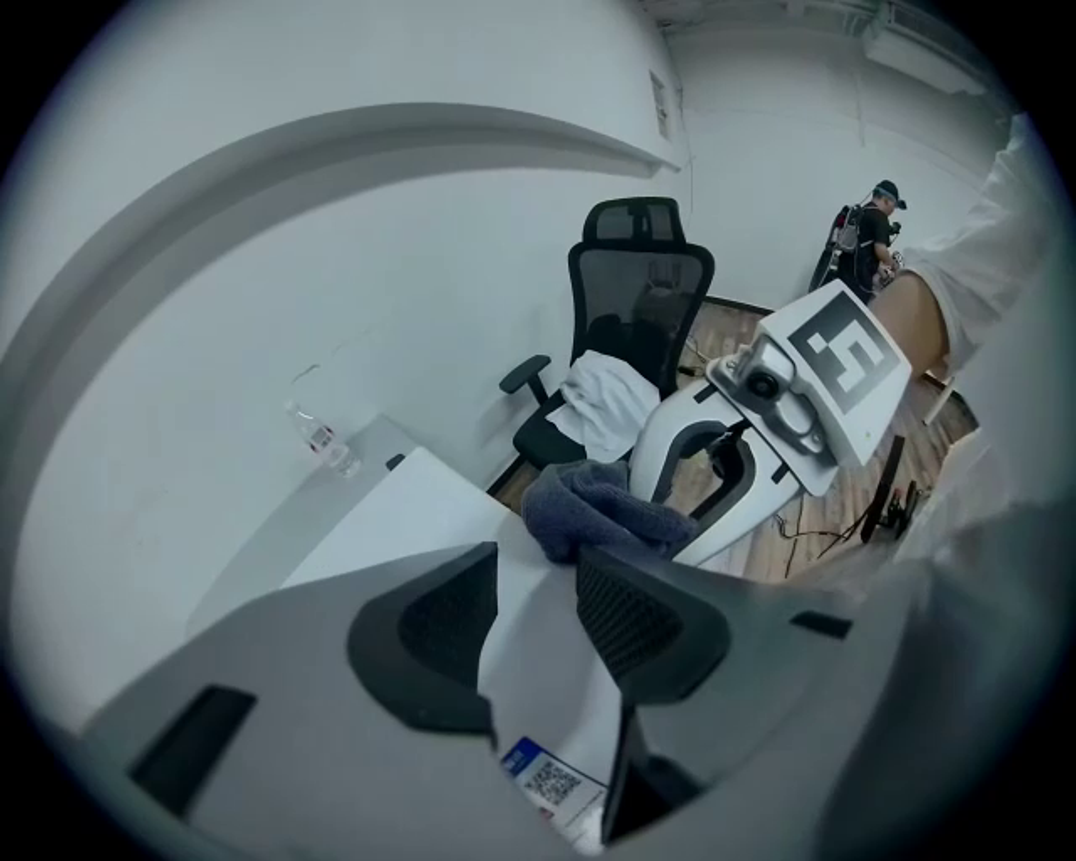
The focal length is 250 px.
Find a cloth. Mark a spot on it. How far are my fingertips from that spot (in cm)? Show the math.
Where the fingertips would meet: pixel (554, 545), depth ≈ 11.0 cm
Cloth: pixel (597, 503), depth ≈ 11.9 cm
Ahead = object depth − fingertip depth = 11.9 − 11.0 = 0.9 cm
Right of the fingertips ≈ 2.2 cm
Down from the fingertips ≈ -1.7 cm
Total distance = √(ahead² + right² + down²) = √(0.9² + 2.2² + (-1.7)²) = 2.9 cm
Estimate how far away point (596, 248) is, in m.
0.798
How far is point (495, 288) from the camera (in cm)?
86.2
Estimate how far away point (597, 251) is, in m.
0.805
